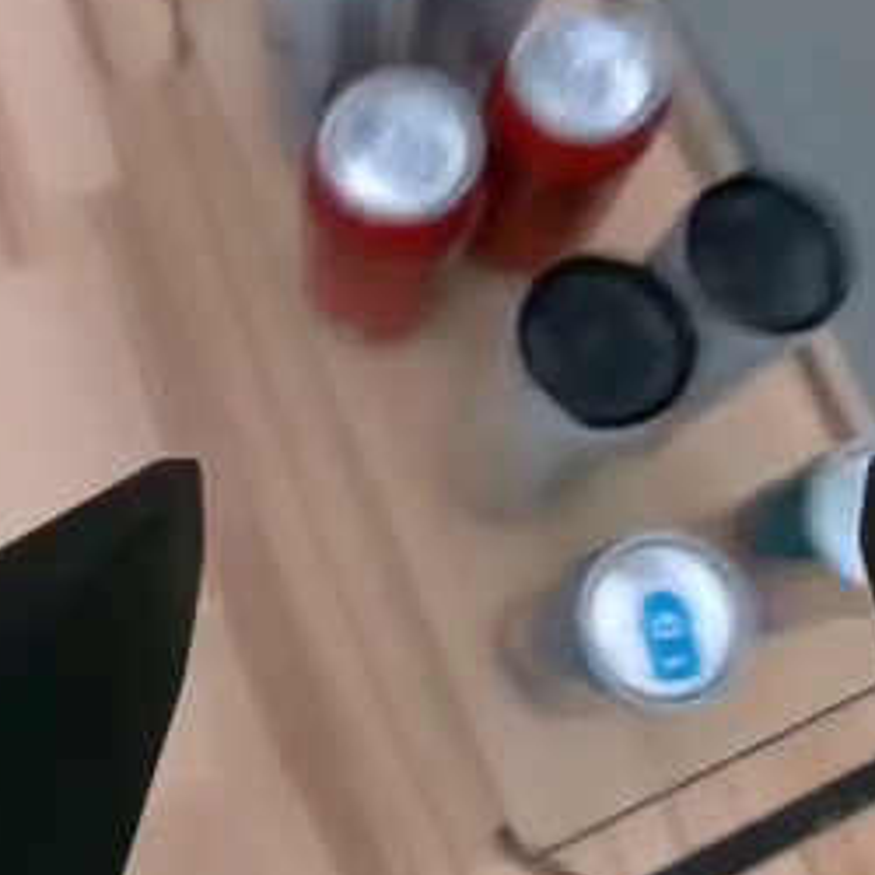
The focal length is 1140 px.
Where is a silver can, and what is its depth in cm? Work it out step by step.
Location: (631, 635)
Edge pixels: (628, 540), (628, 705)
Apparent size = 705 - 540 = 165 px
Real size: about 4.6 cm
Distance from the camera = focal length * real size / apparent size = 1140 * 4.6 / 165 = 31.8 cm
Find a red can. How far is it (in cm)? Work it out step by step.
Location: (397, 159)
Edge pixels: (304, 192), (478, 213)
Apparent size = sqrt((478 - 304)^2 + (213 - 192)^2) = 175 px
Real size: about 5.9 cm
Distance from the camera = focal length * real size / apparent size = 1140 * 5.9 / 175 = 38.4 cm
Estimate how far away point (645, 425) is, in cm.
33.2
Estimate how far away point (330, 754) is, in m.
0.471
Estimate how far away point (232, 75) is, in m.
0.523
